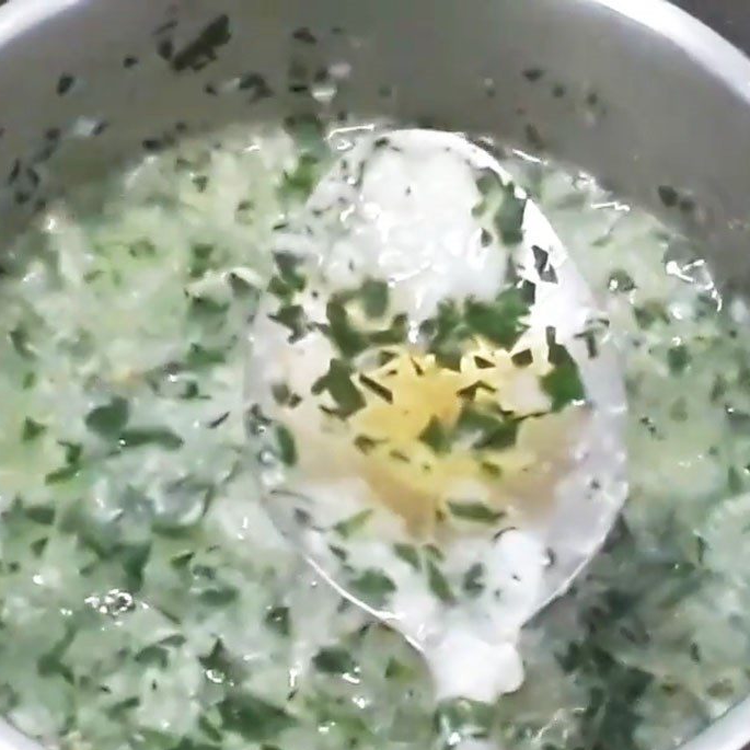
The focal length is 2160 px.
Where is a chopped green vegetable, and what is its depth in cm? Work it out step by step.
Location: (252, 716)
Edge pixels: (218, 706), (289, 726)
Apparent span = √((289 − 218)² + (726 − 706)²) = 74 px
Real span ≈ 1.3 cm
Depth = focal length × real span / apparent span = 2160 × 1.3 / 74 = 37.9 cm
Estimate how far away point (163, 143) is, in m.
0.451
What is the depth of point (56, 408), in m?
0.417
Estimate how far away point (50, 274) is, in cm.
43.7
